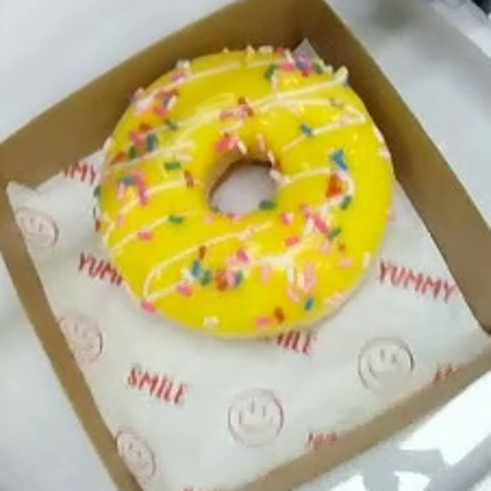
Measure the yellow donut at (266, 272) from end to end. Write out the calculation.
True span ≈ 9.0 cm
Opposite edges: (96, 192), (392, 192)
Apparent span = 392 - 96 = 296 px
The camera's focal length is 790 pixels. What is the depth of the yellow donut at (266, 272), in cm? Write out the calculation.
Distance from the camera = focal length × true span / apparent span = 790 × 9.0 / 296 = 24.0 cm
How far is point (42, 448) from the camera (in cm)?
26.2
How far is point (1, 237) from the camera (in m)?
0.243
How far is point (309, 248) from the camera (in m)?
0.224
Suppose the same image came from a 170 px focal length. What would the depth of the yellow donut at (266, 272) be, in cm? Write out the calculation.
Distance from the camera = focal length × true span / apparent span = 170 × 9.0 / 296 = 5.2 cm
